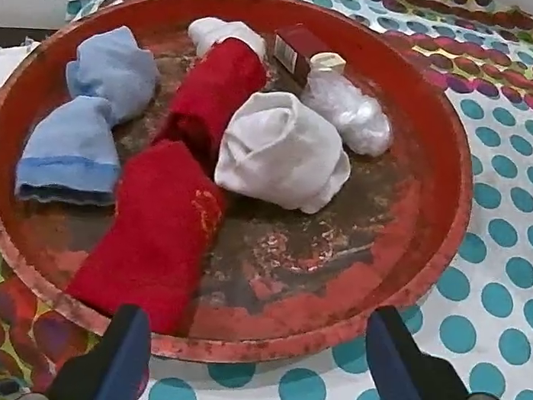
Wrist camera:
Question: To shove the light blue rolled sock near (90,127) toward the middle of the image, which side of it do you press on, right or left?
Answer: left

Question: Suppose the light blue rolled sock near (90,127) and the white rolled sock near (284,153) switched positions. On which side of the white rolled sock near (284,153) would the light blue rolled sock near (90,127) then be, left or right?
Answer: right

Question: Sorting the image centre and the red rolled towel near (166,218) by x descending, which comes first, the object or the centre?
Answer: the centre

